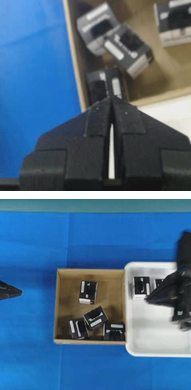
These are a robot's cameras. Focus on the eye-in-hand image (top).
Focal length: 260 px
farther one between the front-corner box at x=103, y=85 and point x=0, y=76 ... point x=0, y=76
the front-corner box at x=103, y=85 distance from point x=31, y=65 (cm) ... 16.8
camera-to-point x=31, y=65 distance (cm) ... 46.9
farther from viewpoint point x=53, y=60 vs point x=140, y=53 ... point x=53, y=60
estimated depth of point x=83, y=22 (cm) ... 39.8
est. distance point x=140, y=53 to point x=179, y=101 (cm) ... 8.4
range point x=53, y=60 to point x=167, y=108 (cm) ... 21.7
